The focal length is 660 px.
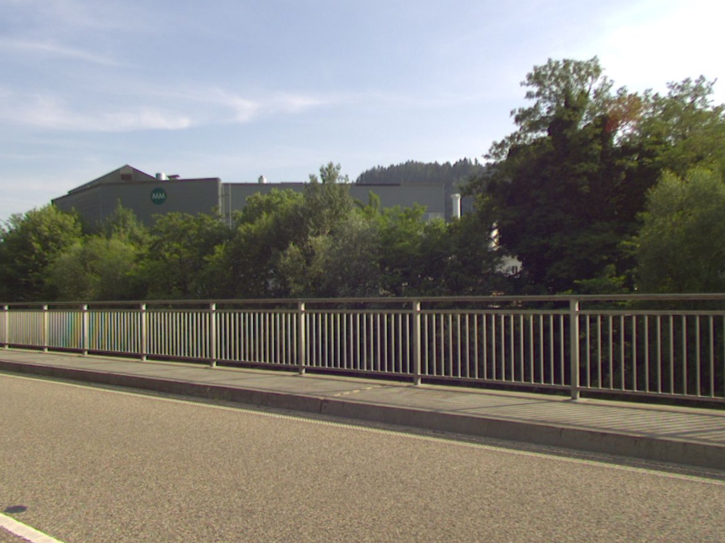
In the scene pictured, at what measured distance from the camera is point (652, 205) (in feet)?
116

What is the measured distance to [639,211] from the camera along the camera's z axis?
35597mm

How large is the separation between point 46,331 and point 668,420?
27.0m

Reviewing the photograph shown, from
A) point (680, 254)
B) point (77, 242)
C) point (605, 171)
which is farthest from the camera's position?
point (77, 242)

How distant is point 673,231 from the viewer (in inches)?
1146

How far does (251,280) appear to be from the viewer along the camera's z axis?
144ft

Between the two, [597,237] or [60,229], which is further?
[60,229]

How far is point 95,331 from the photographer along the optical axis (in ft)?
48.1

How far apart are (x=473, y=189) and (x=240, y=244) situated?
16022 millimetres

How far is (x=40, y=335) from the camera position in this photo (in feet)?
53.3

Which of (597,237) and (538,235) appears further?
(538,235)

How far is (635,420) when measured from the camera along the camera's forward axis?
31872 mm

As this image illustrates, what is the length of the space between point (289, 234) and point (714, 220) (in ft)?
76.0

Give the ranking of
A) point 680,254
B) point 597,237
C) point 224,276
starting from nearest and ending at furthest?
point 680,254, point 597,237, point 224,276

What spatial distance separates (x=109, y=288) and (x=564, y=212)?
3735cm

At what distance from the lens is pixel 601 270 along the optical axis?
36221 mm

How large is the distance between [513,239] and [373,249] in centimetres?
795

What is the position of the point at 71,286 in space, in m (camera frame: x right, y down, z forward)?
(-27.06, 1.35, 61.20)

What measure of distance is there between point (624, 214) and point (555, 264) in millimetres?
5175

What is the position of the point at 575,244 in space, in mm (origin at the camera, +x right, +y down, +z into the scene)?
(10954, -1365, 34311)

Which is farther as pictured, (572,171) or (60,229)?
(60,229)

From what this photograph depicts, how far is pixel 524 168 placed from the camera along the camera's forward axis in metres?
37.3

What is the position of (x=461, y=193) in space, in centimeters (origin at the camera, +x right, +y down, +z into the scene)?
(609, -465, 4107)
